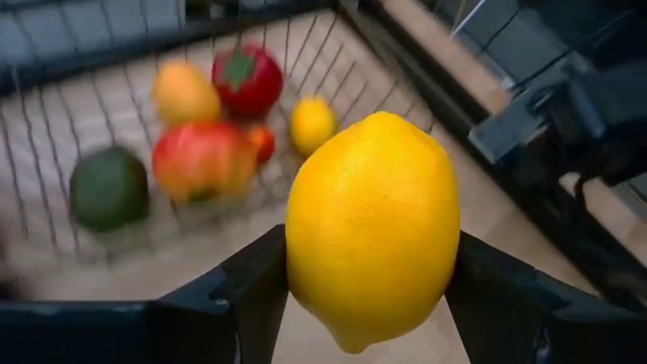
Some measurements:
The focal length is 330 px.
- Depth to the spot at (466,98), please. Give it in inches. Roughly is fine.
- The depth is 18in.
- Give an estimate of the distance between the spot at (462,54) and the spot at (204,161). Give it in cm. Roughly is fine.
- Somewhere around 49cm.
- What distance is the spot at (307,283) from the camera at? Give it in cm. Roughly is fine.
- Roughly 8cm.
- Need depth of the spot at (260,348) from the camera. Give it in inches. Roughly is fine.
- 3in.
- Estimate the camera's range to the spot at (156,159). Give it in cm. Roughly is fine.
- Close to 25cm.
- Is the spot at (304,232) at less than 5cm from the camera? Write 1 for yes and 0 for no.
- 0
